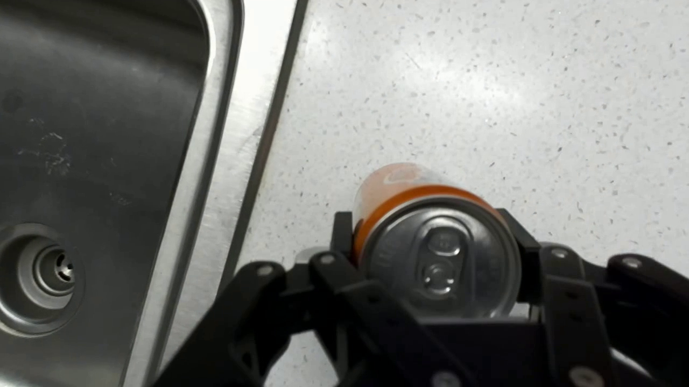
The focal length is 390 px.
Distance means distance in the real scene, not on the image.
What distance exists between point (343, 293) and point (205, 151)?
174 mm

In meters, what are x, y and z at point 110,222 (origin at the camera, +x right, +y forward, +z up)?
(-0.232, 0.383, -0.032)

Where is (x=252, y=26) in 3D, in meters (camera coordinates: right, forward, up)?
(-0.057, 0.233, 0.096)

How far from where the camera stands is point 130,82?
37.0cm

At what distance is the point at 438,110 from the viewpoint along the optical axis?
23.4 cm

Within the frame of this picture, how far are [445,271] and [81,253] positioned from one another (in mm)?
392

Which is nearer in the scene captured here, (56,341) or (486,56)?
(486,56)

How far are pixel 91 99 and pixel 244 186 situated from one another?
241 mm

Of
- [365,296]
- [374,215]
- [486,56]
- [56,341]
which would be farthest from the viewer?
[56,341]

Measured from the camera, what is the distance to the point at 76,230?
0.39 meters

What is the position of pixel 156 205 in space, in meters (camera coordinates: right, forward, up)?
(-0.184, 0.377, -0.015)

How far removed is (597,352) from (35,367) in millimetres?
522

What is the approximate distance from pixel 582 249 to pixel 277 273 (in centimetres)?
20.0

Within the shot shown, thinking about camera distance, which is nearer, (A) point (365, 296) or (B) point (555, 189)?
(A) point (365, 296)

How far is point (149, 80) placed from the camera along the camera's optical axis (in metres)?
0.37

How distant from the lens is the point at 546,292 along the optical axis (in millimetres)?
96

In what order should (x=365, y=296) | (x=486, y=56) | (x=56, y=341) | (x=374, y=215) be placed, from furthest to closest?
(x=56, y=341)
(x=486, y=56)
(x=374, y=215)
(x=365, y=296)

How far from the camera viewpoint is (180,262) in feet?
0.81

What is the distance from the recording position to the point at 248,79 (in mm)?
235

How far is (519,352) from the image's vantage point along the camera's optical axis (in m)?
0.08

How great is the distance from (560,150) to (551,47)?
60 mm

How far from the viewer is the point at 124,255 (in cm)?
38.5
